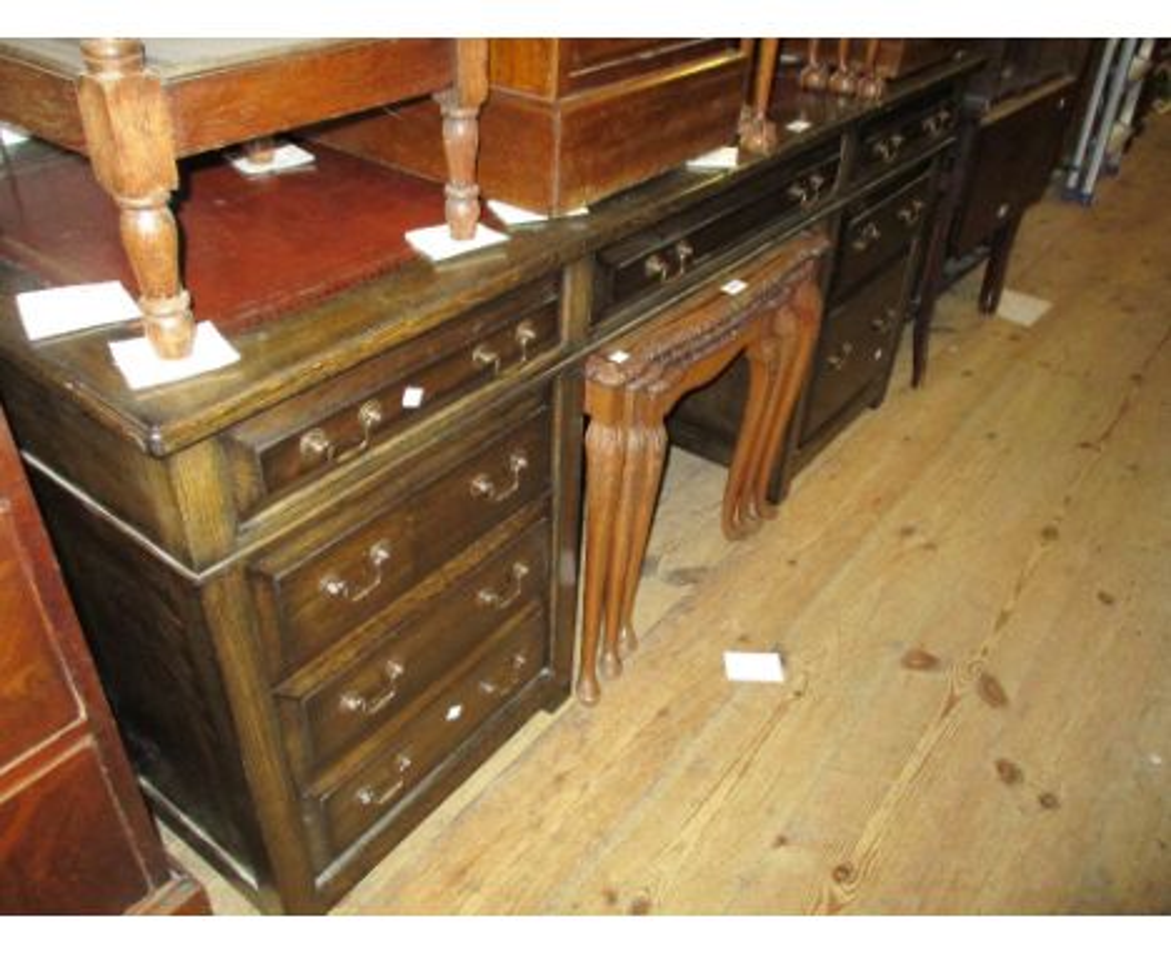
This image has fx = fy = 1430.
**Question:** depth from camera for the wooden cabinet @ column 576, row 118
**Answer:** about 1.62 m

**Question:** Depth order question: does the carved cabriole leg @ column 599, row 521 come after the desk drawer @ column 389, row 394 going away from the camera?
**Answer:** yes

**Question:** Could you estimate how far the stack of drawers @ column 336, row 601 is from the camera?
**Answer:** about 1.59 m

**Question:** Please tell me the depth of point column 344, row 541 as seen from the camera.
**Answer:** about 1.56 m

**Question:** Is it the case that point column 391, row 376 lies farther from the camera than point column 729, row 802?
**Answer:** no

**Question:** the depth at point column 38, row 757?
**Answer:** about 1.50 m

**Question:** Judging from the image, how far is point column 391, row 376 from the carved cabriole leg @ column 599, row 521?
**Answer:** about 0.52 m

